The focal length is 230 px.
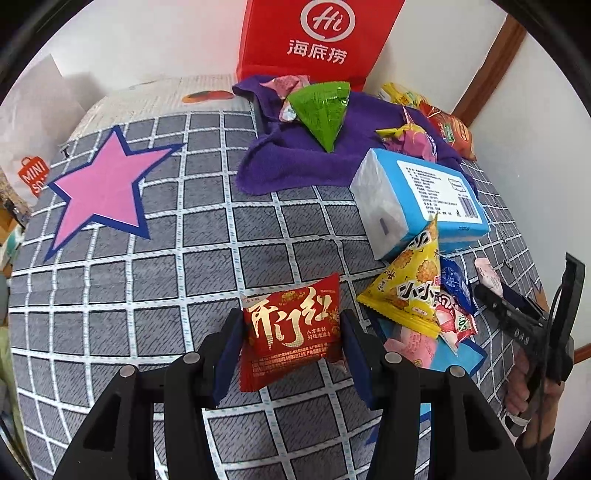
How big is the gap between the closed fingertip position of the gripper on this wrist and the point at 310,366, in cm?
4.2

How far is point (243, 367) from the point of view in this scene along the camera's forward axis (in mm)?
103

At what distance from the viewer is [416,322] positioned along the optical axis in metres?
0.146

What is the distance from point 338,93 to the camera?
19.7 cm

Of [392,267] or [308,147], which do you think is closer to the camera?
[392,267]

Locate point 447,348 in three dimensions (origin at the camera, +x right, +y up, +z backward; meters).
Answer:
(0.147, -0.087, -0.165)

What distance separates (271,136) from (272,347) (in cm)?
16.0

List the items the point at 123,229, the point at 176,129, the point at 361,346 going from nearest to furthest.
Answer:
the point at 361,346 → the point at 123,229 → the point at 176,129

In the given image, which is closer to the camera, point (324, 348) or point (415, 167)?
point (324, 348)

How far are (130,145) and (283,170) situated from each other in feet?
0.615

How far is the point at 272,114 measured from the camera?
23.3 cm

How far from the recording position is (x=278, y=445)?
0.353ft

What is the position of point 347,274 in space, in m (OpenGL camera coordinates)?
(0.046, -0.015, -0.181)

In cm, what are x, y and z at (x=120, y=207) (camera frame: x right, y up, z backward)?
(-15.6, 4.5, -16.1)

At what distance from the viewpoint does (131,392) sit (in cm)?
4.9

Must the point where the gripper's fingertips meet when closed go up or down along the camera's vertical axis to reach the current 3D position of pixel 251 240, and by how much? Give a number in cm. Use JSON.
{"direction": "up", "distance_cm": 4.7}

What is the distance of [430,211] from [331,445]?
19.3 centimetres

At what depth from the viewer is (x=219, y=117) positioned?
0.779 ft

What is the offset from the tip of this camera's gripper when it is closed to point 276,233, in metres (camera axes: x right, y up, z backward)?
(-0.012, 0.054, -0.054)

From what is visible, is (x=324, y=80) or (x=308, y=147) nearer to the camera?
(x=308, y=147)

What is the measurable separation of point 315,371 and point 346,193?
17.1 centimetres

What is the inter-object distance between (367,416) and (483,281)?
22.8 centimetres

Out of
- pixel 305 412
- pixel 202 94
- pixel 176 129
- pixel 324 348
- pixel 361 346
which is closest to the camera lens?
pixel 361 346

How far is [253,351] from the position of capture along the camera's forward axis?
0.332 feet

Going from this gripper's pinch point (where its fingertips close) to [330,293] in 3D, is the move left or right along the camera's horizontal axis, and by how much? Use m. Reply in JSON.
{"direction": "right", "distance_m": 0.019}

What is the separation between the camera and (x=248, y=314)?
0.349 ft

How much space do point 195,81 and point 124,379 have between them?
17.81 inches
